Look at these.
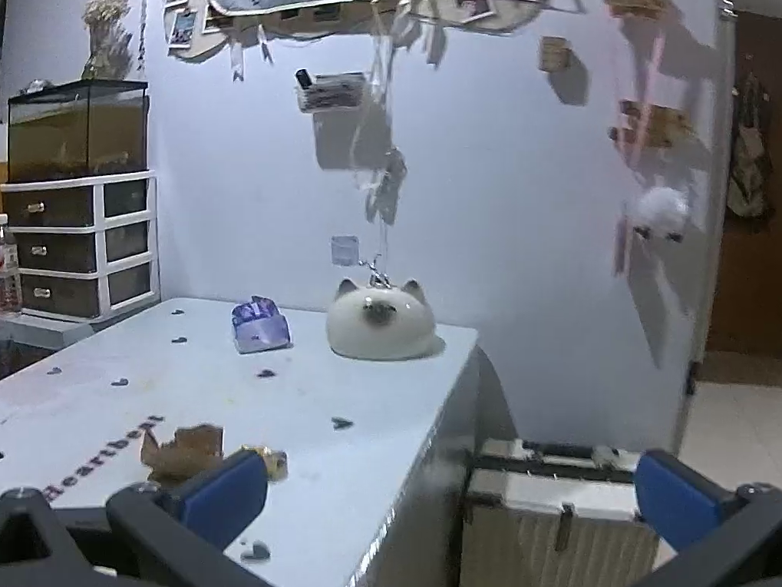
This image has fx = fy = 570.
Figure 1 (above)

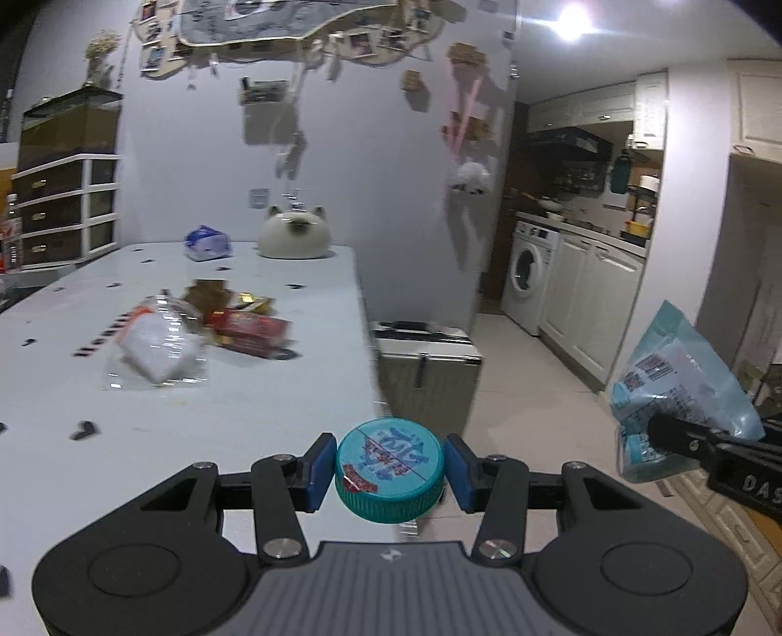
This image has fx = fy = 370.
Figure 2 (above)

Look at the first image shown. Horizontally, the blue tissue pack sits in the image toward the left.
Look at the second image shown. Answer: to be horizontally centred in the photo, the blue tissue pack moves right.
